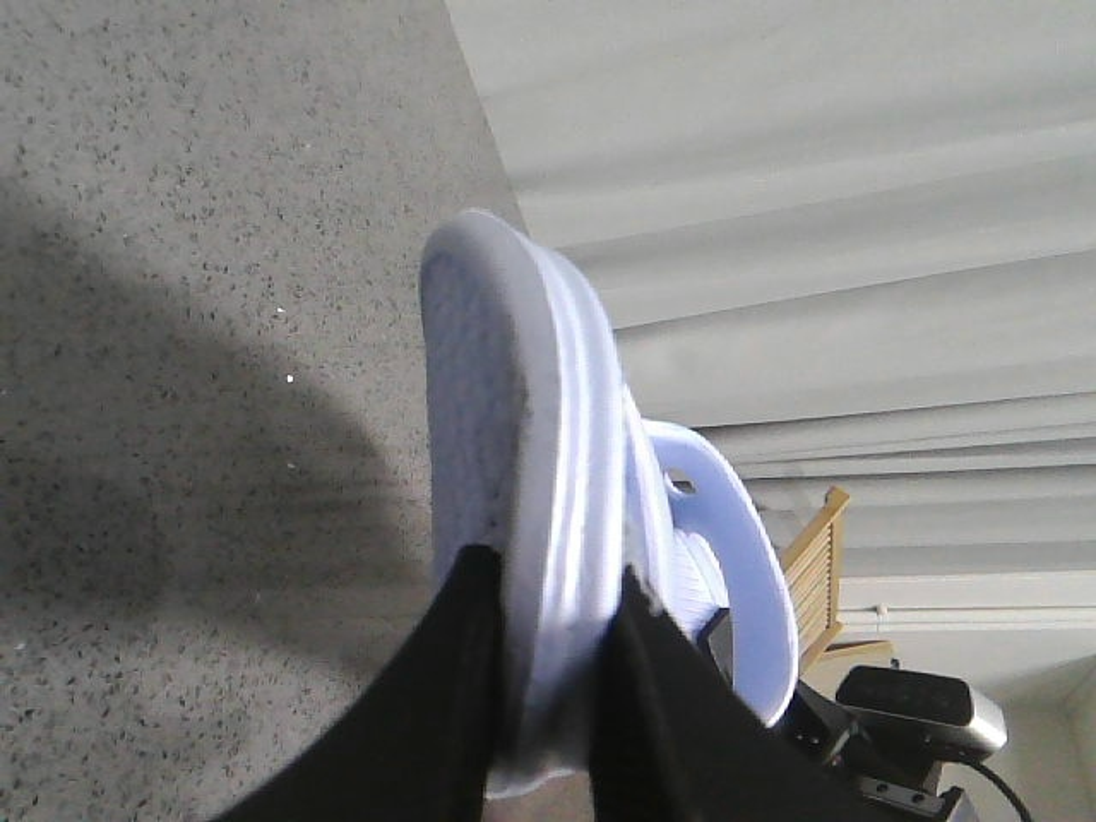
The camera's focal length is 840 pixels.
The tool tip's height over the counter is 154 mm.
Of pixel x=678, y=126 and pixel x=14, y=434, pixel x=14, y=434 is lower.
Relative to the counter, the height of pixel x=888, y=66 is 285 mm.
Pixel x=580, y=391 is 163 mm above the counter.
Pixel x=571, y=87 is 62 mm above the counter.
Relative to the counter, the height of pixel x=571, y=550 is 163 mm.
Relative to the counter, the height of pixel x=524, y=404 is 156 mm.
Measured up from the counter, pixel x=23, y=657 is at 0 mm.
